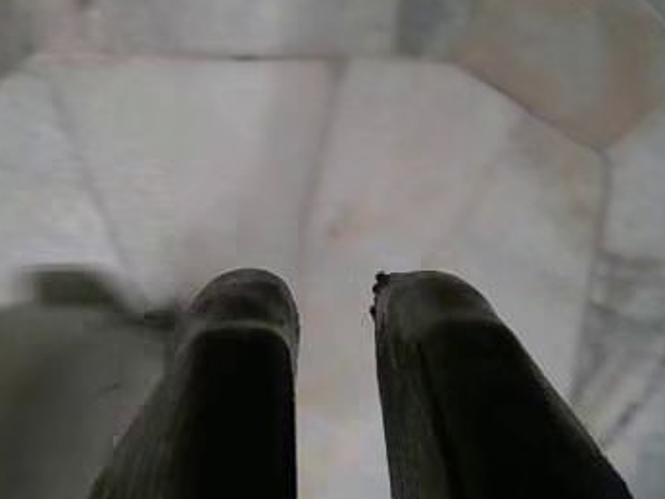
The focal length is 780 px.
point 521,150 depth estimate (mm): 657
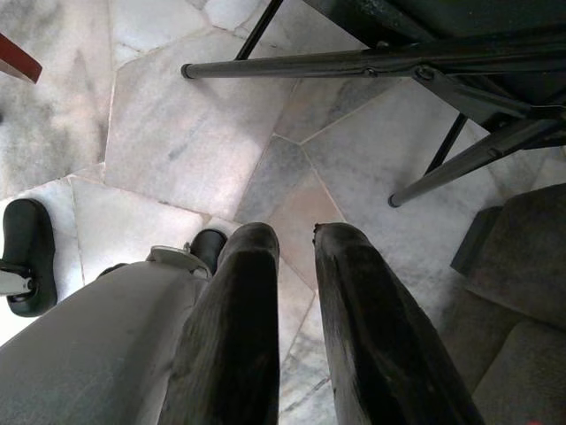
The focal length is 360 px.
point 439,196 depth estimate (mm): 691
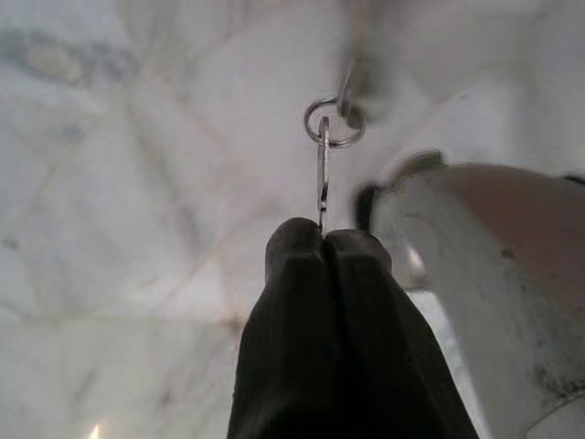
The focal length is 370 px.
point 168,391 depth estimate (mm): 771
